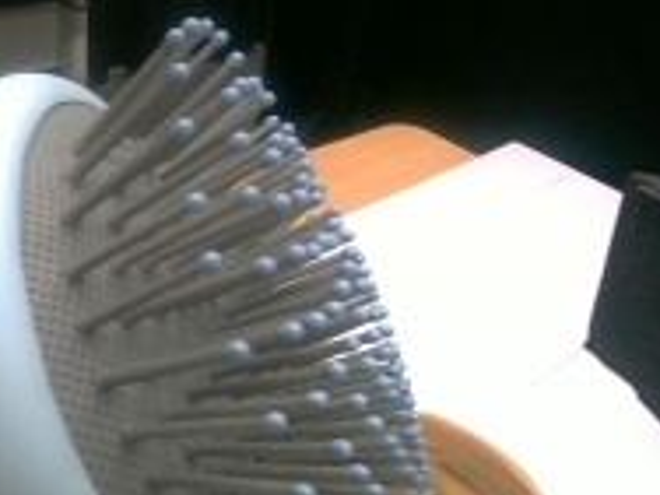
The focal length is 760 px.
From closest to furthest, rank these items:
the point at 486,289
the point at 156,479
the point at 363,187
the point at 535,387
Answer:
1. the point at 156,479
2. the point at 535,387
3. the point at 486,289
4. the point at 363,187

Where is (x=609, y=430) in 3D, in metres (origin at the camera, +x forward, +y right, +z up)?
(0.365, 0.120, -0.081)

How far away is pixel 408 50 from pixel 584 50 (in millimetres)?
367

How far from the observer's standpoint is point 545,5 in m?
1.351

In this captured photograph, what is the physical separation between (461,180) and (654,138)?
33.19 inches

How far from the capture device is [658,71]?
124.6cm

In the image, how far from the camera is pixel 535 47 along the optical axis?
1.382 metres

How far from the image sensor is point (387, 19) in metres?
1.519

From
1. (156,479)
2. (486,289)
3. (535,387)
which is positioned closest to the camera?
(156,479)

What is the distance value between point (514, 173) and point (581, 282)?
0.411ft

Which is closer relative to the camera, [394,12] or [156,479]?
[156,479]

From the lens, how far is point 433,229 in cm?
48.4

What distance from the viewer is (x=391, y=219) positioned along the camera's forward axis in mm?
486

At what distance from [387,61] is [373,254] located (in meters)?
1.196

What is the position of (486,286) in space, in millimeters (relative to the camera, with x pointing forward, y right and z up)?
(444, 83, -21)

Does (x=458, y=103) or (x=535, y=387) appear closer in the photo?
(x=535, y=387)

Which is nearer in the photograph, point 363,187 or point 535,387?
point 535,387

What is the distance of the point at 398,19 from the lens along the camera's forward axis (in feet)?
5.066

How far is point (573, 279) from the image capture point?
465 millimetres

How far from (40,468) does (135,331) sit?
0.075ft

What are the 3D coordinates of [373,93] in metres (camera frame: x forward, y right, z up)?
(1.604, 0.082, 0.316)

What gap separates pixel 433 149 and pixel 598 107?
2.656 ft

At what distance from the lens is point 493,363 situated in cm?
38.9
